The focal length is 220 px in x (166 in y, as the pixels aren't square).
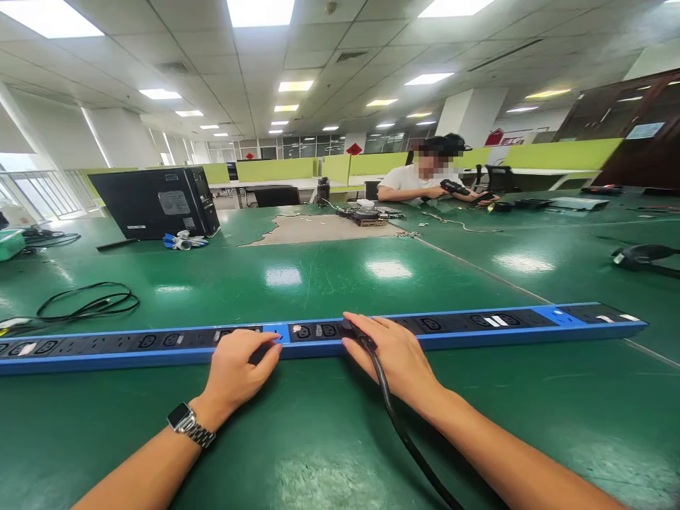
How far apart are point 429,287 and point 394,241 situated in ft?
1.133

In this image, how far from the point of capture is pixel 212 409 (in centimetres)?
21.1

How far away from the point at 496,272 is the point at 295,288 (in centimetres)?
54.7

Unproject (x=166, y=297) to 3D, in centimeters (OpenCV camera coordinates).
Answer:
(-42.1, 13.9, 45.1)

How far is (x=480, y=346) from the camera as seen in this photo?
41.6cm

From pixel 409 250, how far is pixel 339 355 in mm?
566

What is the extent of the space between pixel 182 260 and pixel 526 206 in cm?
179.7

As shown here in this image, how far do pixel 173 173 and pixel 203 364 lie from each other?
2.841 ft

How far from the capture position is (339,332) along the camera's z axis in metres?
0.369

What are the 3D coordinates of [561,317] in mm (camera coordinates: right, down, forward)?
(352, 141, 494)

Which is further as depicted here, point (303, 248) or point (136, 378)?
point (303, 248)

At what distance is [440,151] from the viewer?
1655 millimetres

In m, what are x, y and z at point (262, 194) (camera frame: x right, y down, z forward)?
(-0.716, -0.747, 1.973)

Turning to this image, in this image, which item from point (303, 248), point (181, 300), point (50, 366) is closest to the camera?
point (50, 366)

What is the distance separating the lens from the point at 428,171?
170.3cm

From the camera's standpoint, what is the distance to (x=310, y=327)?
1.209ft

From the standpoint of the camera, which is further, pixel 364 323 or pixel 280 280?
pixel 280 280

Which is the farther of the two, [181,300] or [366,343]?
[181,300]

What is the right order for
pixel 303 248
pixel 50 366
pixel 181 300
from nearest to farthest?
pixel 50 366
pixel 181 300
pixel 303 248

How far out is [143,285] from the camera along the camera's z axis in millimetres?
485

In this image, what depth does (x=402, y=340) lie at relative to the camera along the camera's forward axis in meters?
0.318

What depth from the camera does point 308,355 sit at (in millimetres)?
348

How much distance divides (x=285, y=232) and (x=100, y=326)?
0.777 m
